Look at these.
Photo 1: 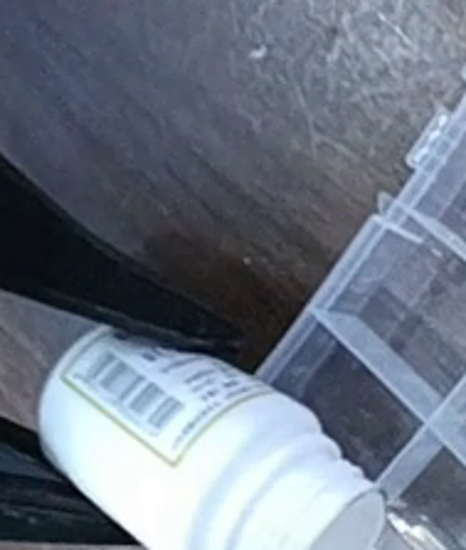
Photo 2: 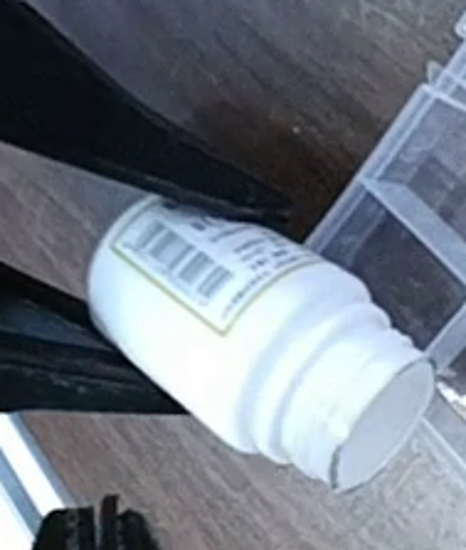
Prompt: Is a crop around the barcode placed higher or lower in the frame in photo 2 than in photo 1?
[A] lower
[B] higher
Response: B

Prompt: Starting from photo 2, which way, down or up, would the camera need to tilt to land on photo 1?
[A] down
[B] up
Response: B

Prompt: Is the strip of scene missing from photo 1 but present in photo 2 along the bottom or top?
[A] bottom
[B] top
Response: A

